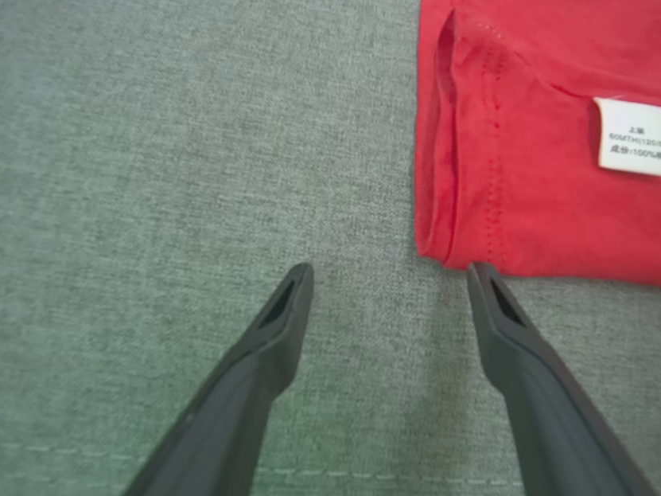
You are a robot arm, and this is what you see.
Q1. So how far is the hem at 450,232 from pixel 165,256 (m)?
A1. 0.074

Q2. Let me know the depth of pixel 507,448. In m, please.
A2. 0.096

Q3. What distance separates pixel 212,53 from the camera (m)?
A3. 0.126

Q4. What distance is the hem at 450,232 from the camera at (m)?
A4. 0.101

